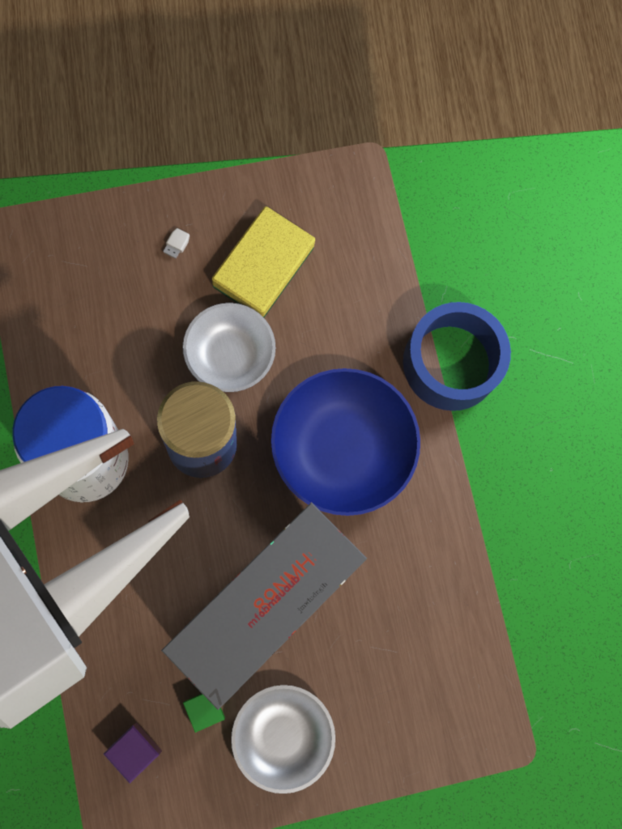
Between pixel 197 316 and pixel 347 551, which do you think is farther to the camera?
pixel 197 316

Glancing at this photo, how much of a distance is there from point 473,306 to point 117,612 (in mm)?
440

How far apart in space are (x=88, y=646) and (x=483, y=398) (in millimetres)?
439

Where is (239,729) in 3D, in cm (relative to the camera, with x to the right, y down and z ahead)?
(-6.4, 28.1, 93.1)

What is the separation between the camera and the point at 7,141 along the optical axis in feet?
6.68

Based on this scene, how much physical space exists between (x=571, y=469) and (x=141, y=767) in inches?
19.16

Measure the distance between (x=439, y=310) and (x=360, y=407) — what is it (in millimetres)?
120

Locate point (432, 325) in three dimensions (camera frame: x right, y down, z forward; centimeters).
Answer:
(11.8, -8.6, 101.3)

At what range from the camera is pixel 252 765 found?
3.051ft

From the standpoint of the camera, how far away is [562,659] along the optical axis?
97.8 cm

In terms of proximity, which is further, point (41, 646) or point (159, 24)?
point (159, 24)

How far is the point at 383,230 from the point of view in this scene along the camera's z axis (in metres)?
1.06

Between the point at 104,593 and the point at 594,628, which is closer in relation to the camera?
the point at 104,593

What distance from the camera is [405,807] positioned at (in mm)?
941

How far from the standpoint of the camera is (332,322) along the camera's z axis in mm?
1033

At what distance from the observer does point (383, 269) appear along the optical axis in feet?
3.44

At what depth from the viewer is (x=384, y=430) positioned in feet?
3.30

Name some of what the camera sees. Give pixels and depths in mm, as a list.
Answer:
- bowl (283,739): 943 mm
